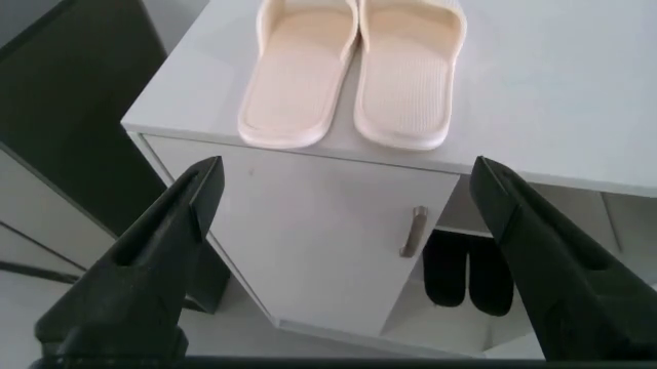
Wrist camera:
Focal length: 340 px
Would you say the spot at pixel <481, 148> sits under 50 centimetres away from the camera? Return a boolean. true
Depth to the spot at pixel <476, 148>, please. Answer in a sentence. The spot at pixel <476, 148> sits 28.5 centimetres from the camera.
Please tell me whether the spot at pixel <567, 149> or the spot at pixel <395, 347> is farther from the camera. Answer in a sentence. Between the spot at pixel <567, 149> and the spot at pixel <395, 347>, the greater distance from the camera belongs to the spot at pixel <395, 347>.
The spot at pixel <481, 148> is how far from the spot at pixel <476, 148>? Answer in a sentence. A string stretched from the spot at pixel <476, 148> to the spot at pixel <481, 148> would measure 0.5 centimetres.
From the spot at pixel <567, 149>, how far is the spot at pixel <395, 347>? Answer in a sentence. The distance separating the spot at pixel <567, 149> and the spot at pixel <395, 347> is roughly 63.0 centimetres.
